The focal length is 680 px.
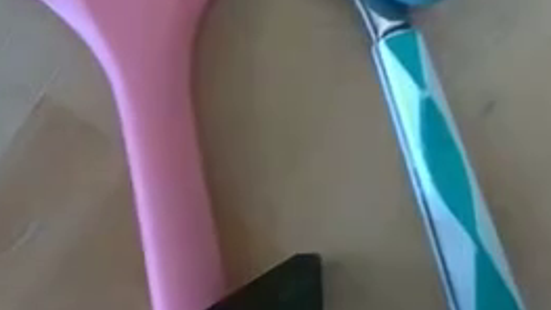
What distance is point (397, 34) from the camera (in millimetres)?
89

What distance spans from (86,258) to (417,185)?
0.154 feet

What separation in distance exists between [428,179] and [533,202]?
0.019 meters

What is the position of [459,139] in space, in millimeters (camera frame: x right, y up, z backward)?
(25, 2, -90)

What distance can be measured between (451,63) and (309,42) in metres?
0.020

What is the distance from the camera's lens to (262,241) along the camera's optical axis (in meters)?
0.099

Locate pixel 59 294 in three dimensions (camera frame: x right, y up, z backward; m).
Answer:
(-0.029, -0.019, -0.102)

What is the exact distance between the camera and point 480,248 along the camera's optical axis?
0.089 metres

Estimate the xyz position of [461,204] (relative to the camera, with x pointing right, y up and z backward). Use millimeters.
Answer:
(25, -7, -89)

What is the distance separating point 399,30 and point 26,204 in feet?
0.183

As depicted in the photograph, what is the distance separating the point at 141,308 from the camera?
10.1 centimetres

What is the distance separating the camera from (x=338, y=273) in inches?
3.90

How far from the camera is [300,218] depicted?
0.098 meters

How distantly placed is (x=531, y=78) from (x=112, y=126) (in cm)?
5.9

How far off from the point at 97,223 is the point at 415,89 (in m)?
0.048

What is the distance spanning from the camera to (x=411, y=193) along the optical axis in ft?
0.317

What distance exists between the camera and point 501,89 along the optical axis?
0.094 metres

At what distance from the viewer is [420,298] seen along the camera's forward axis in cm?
9.9
